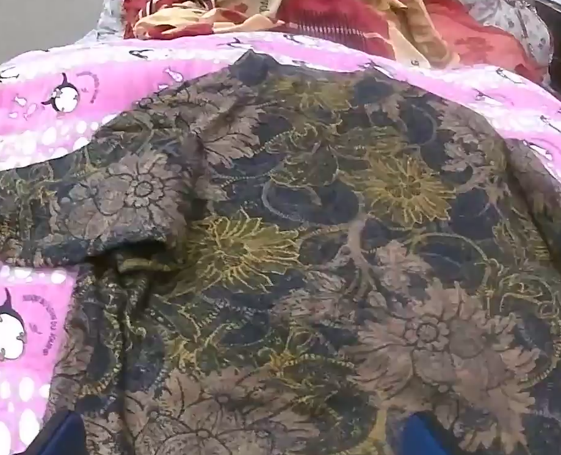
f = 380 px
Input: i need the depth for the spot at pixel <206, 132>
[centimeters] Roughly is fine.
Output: Approximately 34 centimeters
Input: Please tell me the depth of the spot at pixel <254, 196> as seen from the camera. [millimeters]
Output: Approximately 301 millimeters
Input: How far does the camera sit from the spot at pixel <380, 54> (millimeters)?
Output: Approximately 765 millimeters
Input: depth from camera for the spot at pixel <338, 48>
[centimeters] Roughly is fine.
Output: Approximately 53 centimeters
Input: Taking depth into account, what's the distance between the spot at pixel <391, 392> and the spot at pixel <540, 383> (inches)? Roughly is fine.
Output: Approximately 5 inches
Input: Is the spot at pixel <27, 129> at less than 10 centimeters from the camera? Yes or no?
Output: No
